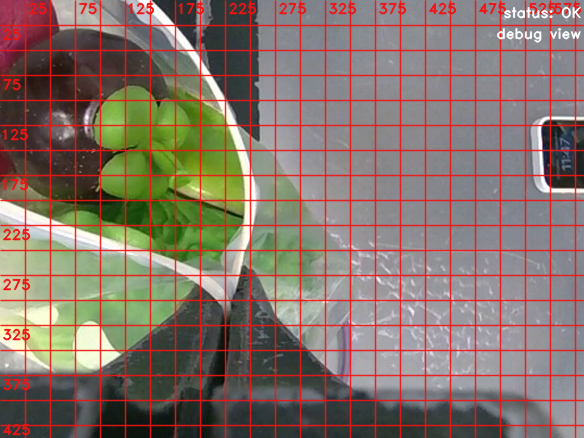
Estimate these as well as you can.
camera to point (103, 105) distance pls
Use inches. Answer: 7.1
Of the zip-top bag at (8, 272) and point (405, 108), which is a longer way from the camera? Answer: point (405, 108)
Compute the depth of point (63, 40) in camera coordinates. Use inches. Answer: 7.4
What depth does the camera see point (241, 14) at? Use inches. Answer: 19.0
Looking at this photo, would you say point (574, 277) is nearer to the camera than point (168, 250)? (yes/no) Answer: No.
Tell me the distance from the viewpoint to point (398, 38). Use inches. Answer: 21.0
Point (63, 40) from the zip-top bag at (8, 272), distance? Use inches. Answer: 3.2
